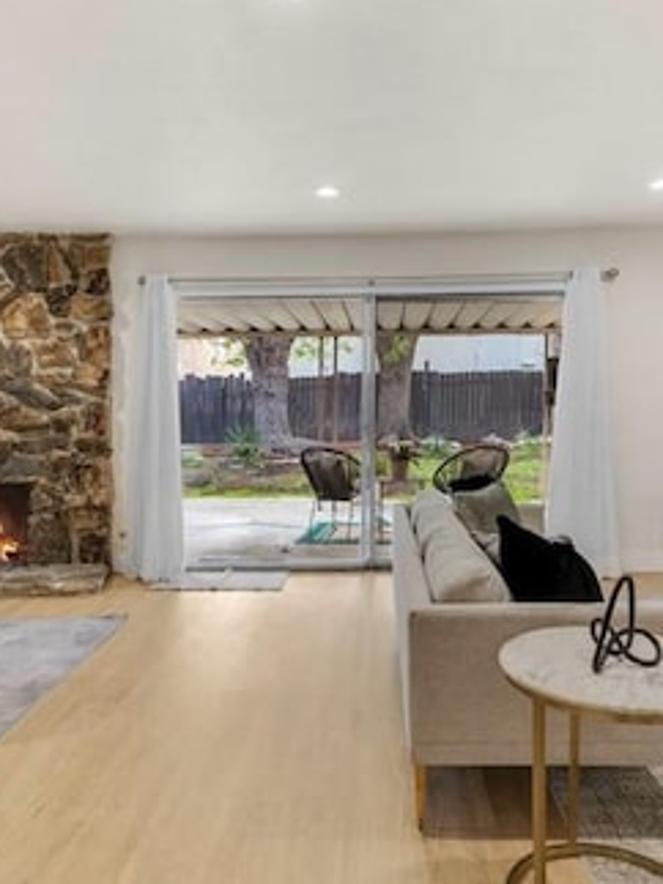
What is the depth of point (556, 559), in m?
2.40
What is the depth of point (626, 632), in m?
1.78
